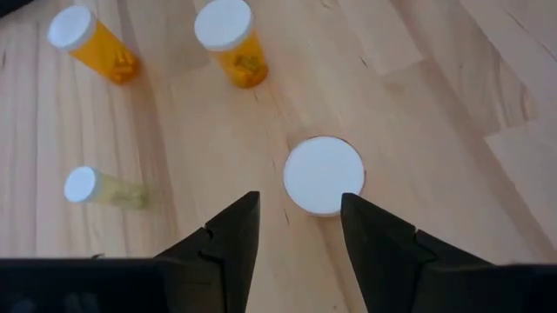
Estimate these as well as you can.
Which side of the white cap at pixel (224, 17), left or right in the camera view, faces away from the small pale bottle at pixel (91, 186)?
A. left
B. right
B
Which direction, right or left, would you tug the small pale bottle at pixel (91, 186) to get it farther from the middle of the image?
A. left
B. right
A
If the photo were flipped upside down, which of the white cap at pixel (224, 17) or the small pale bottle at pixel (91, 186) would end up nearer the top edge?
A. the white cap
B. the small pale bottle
B
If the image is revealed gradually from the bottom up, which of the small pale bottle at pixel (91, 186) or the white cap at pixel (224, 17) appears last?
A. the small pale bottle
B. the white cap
B
